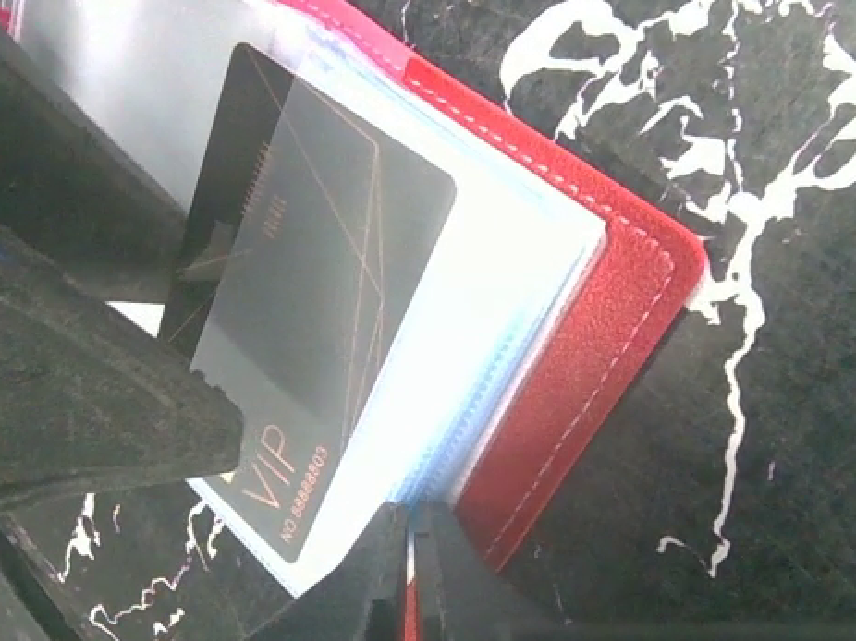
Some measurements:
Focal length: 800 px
Which direction, left or right, aligns the end effector with the dark VIP card at <324, 204>? left
Tell me whether the jaws would still fall short of the dark VIP card at <324, 204> once pushed 66 mm along their axis. No
